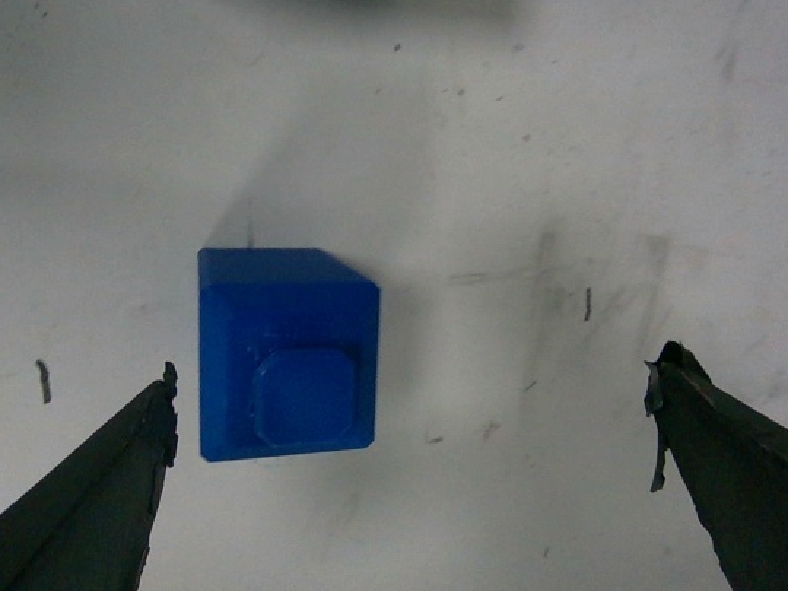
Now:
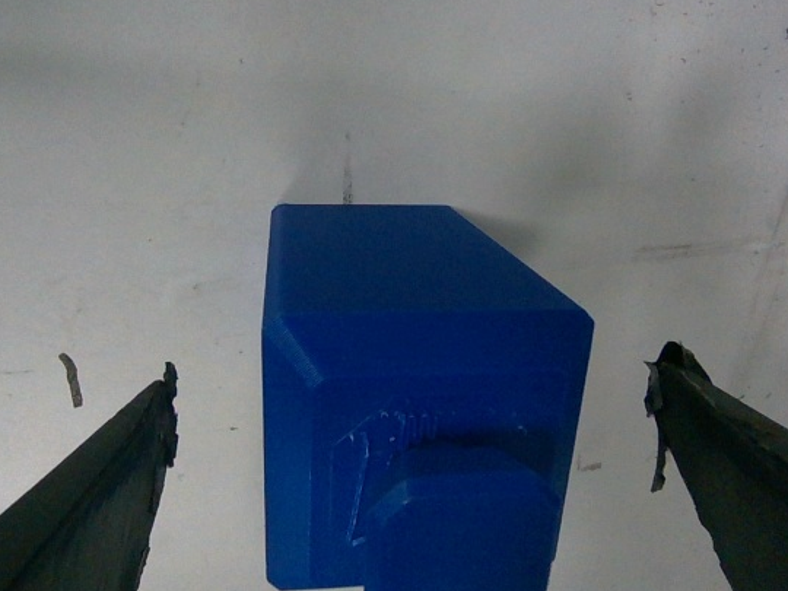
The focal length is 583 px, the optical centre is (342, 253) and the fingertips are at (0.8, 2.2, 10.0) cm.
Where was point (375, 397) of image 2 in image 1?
[261, 325]
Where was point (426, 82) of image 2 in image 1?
[301, 168]
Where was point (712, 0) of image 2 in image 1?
[477, 119]
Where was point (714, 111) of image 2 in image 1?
[487, 186]
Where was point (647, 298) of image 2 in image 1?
[460, 310]
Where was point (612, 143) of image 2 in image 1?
[424, 206]
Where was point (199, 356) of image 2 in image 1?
[144, 359]
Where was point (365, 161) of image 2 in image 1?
[262, 218]
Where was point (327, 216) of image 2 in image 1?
[236, 254]
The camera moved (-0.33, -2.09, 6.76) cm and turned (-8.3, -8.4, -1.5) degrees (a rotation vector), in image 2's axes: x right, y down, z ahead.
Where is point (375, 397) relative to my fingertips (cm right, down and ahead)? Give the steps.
Match in image 1: (261, 325)
Lens distortion: small
Without the rotation = (261, 325) rotated by (8.3, 8.4, 1.5) degrees = (347, 239)
Parallax in y = 239 - 397 = -158 px
Pixels from centre = 239 - 253 = -14 px
Depth = (focal length * move down - pixels from centre * move ahead) / parallax = (583 * (-2.09) - (-14) * 6.76) / (-158) = (-1218.47 - (-94.64)) / (-158) = -1123.83 / (-158) = 7.1 cm
Right of the camera = (x - centre x) * depth / focal length = (375 - 342) * 7.1 / 583 = 0.4 cm
Down from the camera = (y - centre y) * depth / focal length = (397 - 253) * 7.1 / 583 = 1.8 cm
From the fingertips = (right, down, depth) - fingertips = (0.4, 1.8, 7.1) - (0.8, 2.2, 10.0) = (-0.4, -0.4, -2.9) cm
Would the fingertips close on that exact spot? no
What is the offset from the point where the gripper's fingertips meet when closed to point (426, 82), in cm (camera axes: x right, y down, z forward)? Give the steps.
Match in image 1: (301, 168)
Lens distortion: small
Without the rotation = (301, 168) rotated by (8.3, 8.4, 1.5) degrees = (390, 79)
Parallax in x = 390 - 426 = -36 px
Pixels from centre = 390 - 342 = 48 px
Depth = (focal length * move right - pixels from centre * move ahead) / parallax = (583 * (-0.33) - 48 * 6.76) / (-36) = (-192.39 - 324.48) / (-36) = -516.87 / (-36) = 14.4 cm
Right of the camera = (x - centre x) * depth / focal length = (426 - 342) * 14.4 / 583 = 2.1 cm
Down from the camera = (y - centre y) * depth / focal length = (82 - 253) * 14.4 / 583 = -4.2 cm
From the fingertips = (right, down, depth) - fingertips = (2.1, -4.2, 14.4) - (0.8, 2.2, 10.0) = (1.3, -6.4, 4.4) cm
Would the fingertips close on that exact spot? no
